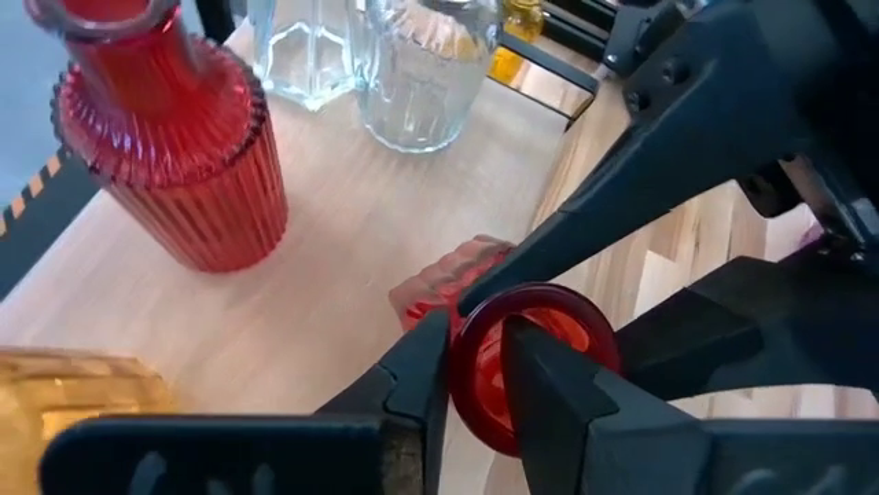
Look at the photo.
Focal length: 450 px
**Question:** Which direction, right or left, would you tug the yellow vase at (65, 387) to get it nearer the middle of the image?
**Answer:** right

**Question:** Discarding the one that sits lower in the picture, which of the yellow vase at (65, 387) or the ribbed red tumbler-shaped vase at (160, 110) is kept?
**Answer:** the ribbed red tumbler-shaped vase

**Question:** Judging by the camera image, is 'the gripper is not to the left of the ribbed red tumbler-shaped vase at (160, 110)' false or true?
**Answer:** true

